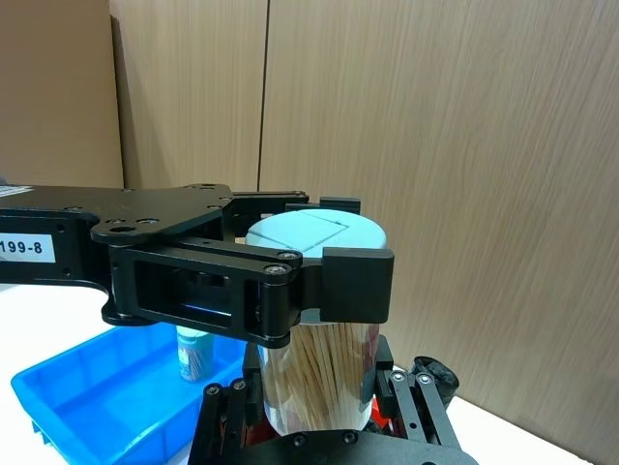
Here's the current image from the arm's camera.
Of the surface at column 158, row 222 and the surface at column 399, row 71, the shallower in depth is the surface at column 158, row 222.
In this image, the depth of the surface at column 398, row 82 is roughly 495 millimetres.
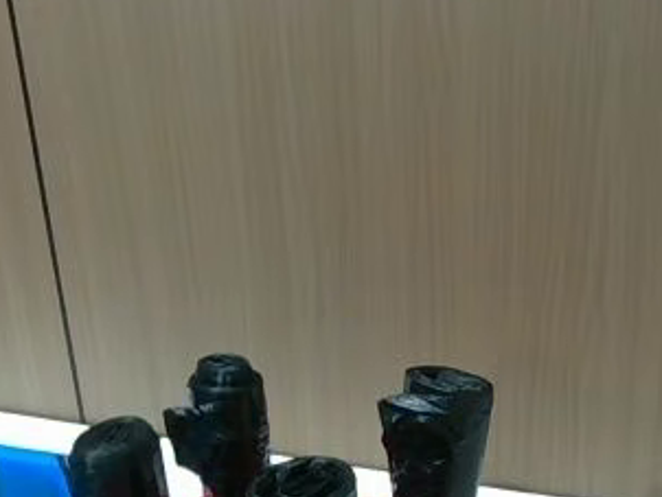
Of the surface at column 101, row 360 and the surface at column 520, row 224, the shallower in depth is the surface at column 520, row 224.
In this image, the depth of the surface at column 623, row 132 is roughly 534 millimetres.
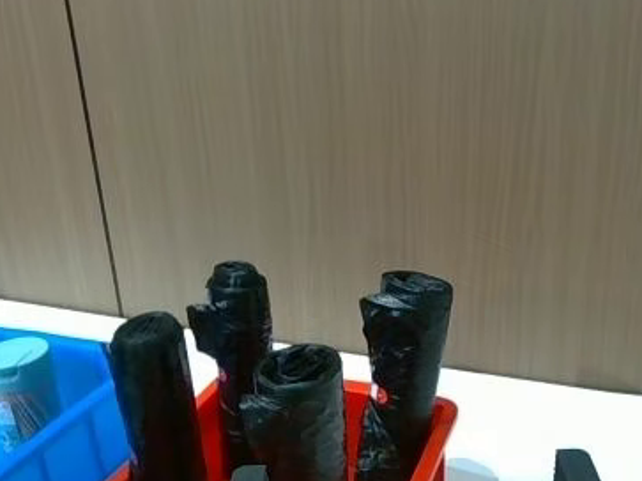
Of the surface at column 262, row 103 and the surface at column 618, row 455, the shallower in depth is the surface at column 618, row 455.
In this image, the depth of the surface at column 250, row 322 is roughly 460 millimetres.
